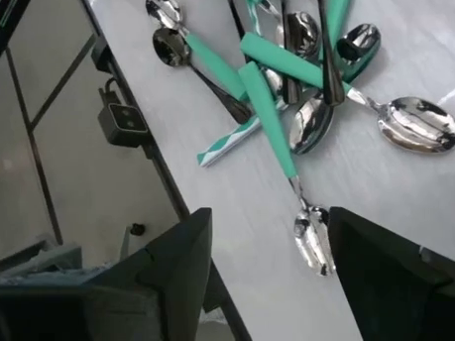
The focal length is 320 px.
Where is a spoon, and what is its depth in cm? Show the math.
Position in the image: (310, 221)
Edge pixels: (259, 71), (327, 275)
Size in pixels = sqrt((327 - 259)^2 + (275 - 71)^2) = 215 px
Real size ≈ 18.5 cm
Depth = focal length * real size / size in pixels = 320 * 18.5 / 215 = 27.5 cm
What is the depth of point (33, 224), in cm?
222.9
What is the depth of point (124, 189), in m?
1.692
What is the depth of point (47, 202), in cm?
214.2
